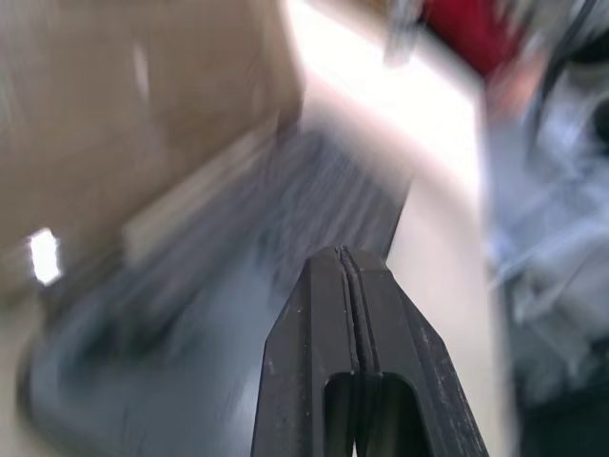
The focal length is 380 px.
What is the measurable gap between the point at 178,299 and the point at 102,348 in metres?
0.032

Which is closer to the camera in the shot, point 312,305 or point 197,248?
point 312,305

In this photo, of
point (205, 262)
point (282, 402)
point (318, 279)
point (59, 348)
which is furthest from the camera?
point (205, 262)

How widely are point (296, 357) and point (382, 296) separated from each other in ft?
0.067

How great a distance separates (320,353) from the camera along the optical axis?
0.194ft

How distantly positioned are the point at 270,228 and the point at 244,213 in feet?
0.054

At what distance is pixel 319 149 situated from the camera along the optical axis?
0.874ft

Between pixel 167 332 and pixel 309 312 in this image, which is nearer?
pixel 309 312

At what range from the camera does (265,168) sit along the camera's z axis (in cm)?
22.4

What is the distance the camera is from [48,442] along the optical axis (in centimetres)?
10.2

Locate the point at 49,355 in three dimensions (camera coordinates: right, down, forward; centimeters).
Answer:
(-7.8, 3.8, 11.3)

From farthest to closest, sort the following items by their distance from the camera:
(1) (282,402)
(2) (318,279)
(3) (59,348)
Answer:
(3) (59,348) > (2) (318,279) > (1) (282,402)

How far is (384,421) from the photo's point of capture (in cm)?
6.0

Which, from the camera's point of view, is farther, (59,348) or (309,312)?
(59,348)

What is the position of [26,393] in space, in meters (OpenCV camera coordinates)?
(-0.079, 0.047, 0.106)

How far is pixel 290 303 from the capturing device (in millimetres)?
72

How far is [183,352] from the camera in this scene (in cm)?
13.4

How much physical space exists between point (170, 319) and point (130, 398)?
0.097 ft

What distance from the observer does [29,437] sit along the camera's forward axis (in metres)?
0.101

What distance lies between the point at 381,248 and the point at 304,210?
0.058m

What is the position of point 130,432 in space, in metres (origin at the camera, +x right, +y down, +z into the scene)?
(-0.053, 0.062, 0.112)

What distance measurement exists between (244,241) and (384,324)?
0.421 ft

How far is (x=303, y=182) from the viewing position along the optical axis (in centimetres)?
23.7
